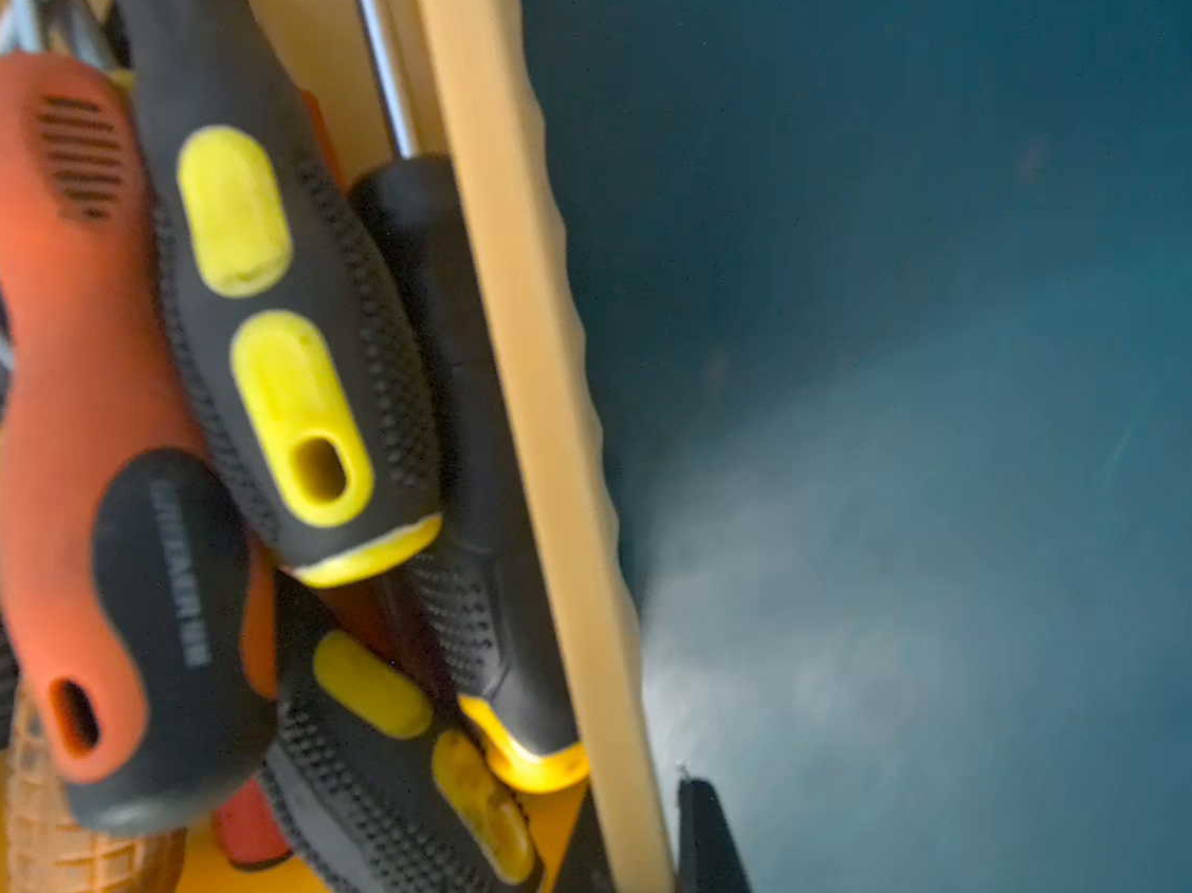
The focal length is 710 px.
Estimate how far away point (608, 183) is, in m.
0.120
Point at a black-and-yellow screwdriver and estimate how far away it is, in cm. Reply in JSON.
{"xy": [478, 583], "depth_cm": 9.4}
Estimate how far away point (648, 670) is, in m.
0.142
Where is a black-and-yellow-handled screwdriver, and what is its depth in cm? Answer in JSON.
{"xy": [288, 328], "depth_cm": 7.7}
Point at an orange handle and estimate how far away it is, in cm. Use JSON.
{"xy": [132, 575], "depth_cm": 7.8}
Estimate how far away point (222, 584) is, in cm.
8.3
